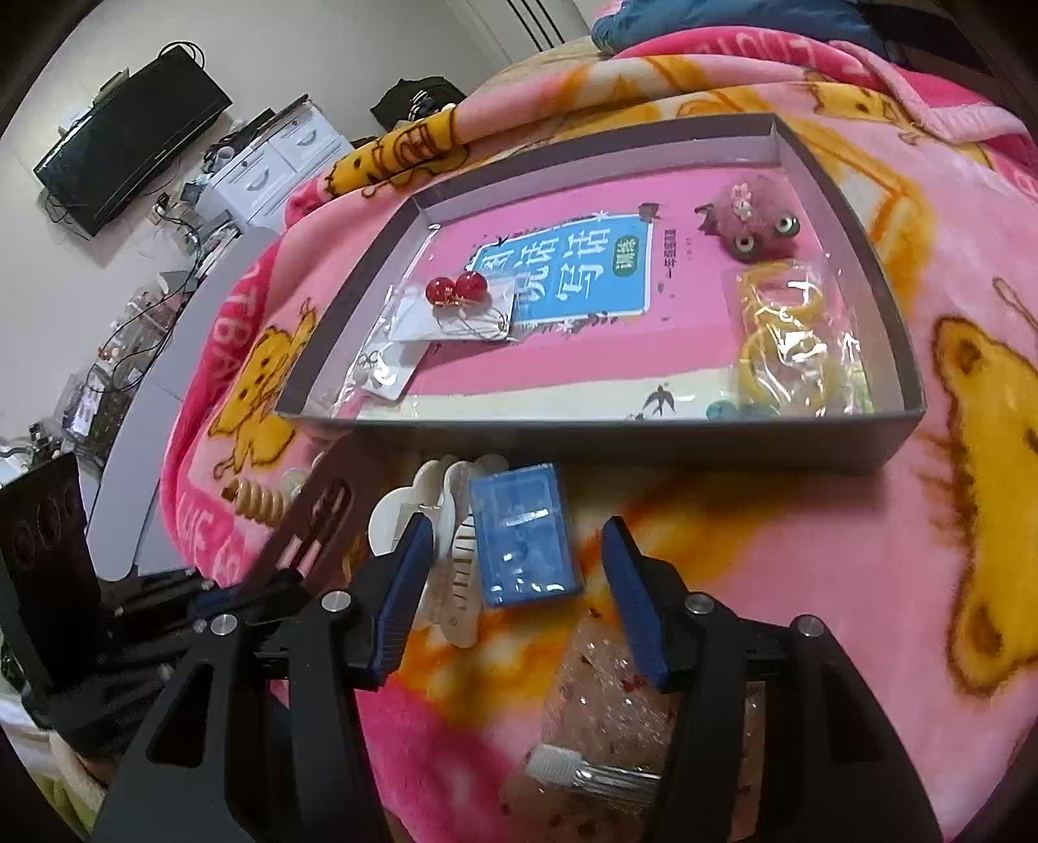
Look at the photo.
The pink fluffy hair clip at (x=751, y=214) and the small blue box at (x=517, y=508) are 6 inches apart.
